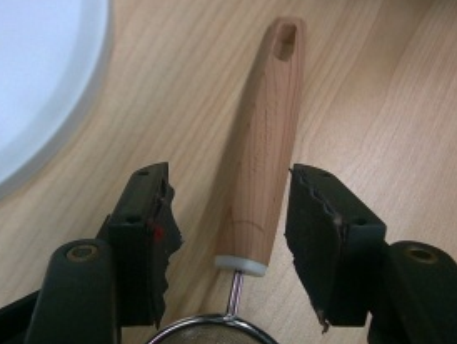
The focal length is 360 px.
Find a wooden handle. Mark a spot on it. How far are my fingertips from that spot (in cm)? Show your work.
Where the fingertips would meet: at (229, 202), depth ≈ 11.2 cm
Wooden handle: at (269, 109), depth ≈ 15.0 cm
Ahead = object depth - fingertip depth = 15.0 - 11.2 = 3.8 cm
Right of the fingertips ≈ 2.0 cm
Down from the fingertips ≈ -3.7 cm
Total distance = √(ahead² + right² + down²) = √(3.8² + 2.0² + (-3.7)²) = 5.7 cm
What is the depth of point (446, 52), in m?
0.182
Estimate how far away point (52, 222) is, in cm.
15.4
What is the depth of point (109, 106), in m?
0.166
